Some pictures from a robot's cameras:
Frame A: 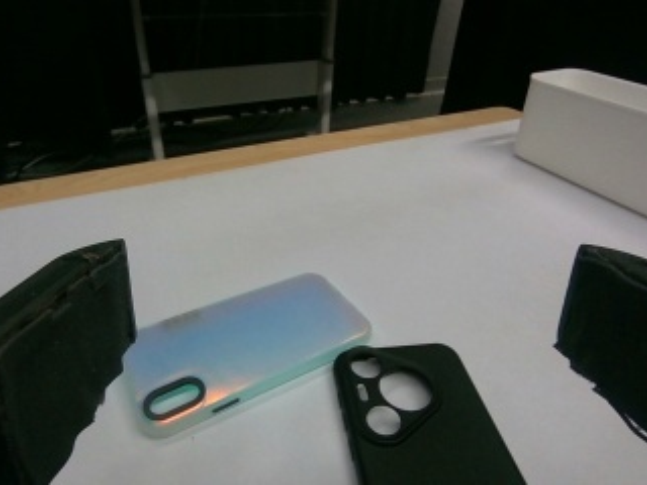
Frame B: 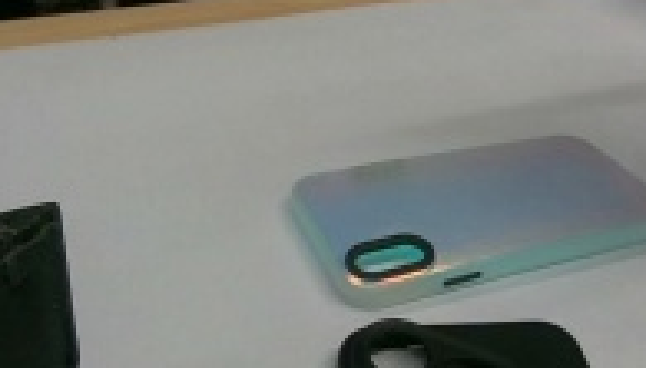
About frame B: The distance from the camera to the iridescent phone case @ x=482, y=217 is 27.8 cm.
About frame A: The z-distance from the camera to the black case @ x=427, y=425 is 22.6 cm.
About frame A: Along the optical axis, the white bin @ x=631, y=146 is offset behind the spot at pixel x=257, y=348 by 17.1 cm.
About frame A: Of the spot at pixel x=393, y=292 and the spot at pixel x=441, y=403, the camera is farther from the spot at pixel x=393, y=292.
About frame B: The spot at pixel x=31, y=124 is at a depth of 34.3 cm.
